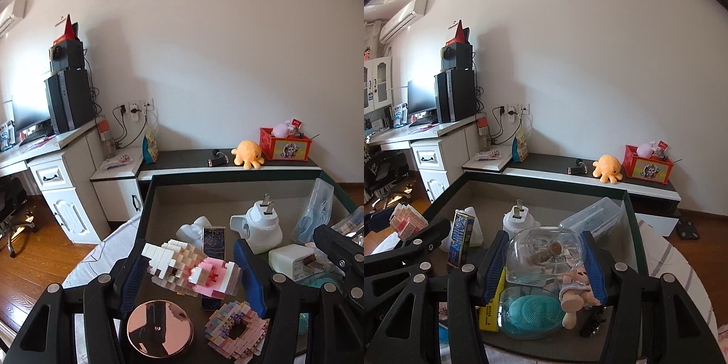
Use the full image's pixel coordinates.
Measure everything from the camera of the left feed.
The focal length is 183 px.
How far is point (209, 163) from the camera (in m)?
1.031
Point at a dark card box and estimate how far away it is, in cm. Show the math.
Pixel: (214, 242)
Endpoints: (202, 243), (225, 243)
Size in the image = 225 - 202 = 23 px
Physical size ≈ 2.0 cm
Distance from the camera = focal length × physical size / size in the image = 183 × 2.0 / 23 = 15.9 cm
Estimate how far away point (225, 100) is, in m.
1.063
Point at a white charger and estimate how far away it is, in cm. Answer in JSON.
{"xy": [292, 259], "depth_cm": 13.9}
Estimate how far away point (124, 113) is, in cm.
109.3
